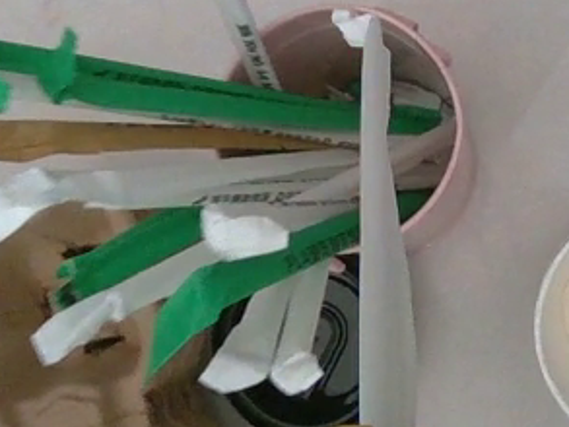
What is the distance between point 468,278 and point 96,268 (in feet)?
0.677

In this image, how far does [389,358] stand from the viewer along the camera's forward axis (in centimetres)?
10.0

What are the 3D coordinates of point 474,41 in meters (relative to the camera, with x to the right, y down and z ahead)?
(0.097, -0.088, 0.380)

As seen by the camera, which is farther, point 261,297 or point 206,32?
point 206,32

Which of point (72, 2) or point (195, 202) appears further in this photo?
point (72, 2)

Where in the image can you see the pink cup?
[451,146]

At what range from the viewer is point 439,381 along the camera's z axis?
1.216ft

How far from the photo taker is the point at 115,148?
0.241 m

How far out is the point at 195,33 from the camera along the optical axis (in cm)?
42.6

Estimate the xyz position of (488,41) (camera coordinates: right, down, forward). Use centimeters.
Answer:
(10.4, -8.8, 37.8)

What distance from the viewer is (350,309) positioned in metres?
0.360

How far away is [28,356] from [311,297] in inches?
7.51

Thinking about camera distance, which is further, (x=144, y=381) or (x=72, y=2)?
(x=72, y=2)

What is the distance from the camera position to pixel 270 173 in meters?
0.264

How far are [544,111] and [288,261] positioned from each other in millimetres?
202

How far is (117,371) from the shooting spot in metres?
0.345

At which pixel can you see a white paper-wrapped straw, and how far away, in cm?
[379, 253], 11.3 cm

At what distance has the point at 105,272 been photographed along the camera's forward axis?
0.739 ft

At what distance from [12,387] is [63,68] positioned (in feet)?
0.616
